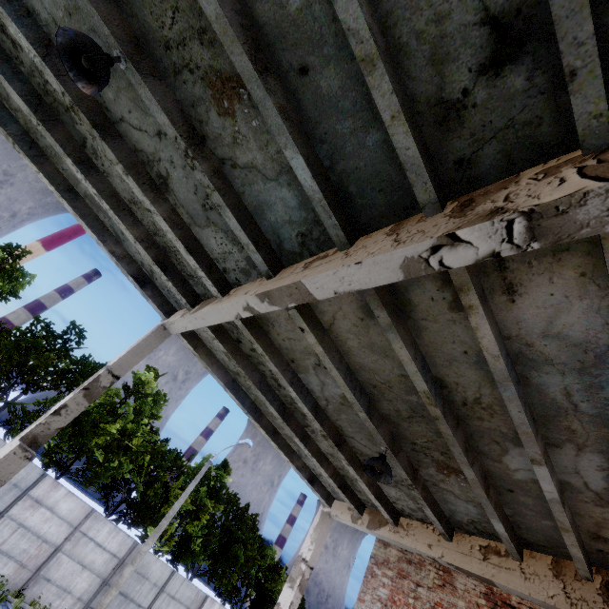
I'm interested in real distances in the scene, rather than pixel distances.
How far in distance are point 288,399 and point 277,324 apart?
221 centimetres

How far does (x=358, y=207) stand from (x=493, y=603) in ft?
26.8

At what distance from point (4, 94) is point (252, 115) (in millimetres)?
4754

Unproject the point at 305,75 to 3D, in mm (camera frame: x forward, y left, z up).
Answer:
(2865, -13, 2153)

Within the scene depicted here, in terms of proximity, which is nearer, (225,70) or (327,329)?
(225,70)

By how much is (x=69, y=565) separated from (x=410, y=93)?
72.1ft

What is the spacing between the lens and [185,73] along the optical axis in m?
3.38

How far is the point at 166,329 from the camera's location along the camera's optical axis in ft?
20.7

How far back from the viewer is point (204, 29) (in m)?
3.03

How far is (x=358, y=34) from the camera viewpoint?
2301 millimetres

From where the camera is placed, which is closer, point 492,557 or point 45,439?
point 45,439

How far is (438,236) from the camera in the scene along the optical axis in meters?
2.37

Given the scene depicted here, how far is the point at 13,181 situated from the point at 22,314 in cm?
3154

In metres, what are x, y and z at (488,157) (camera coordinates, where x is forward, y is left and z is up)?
(2.62, -1.58, 1.26)

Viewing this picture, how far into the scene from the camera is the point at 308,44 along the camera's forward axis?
2.71 metres

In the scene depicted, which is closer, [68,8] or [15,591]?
[68,8]

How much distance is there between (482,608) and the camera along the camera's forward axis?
20.0 ft

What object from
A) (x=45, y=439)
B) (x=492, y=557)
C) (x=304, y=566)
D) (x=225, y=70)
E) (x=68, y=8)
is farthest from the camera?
(x=304, y=566)

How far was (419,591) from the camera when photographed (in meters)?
6.82

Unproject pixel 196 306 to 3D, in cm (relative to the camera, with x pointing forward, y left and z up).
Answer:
(571, 202, -4)

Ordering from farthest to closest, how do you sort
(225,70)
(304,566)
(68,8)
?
1. (304,566)
2. (68,8)
3. (225,70)

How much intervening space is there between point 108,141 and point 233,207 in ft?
6.72

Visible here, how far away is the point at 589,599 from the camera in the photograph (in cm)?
500
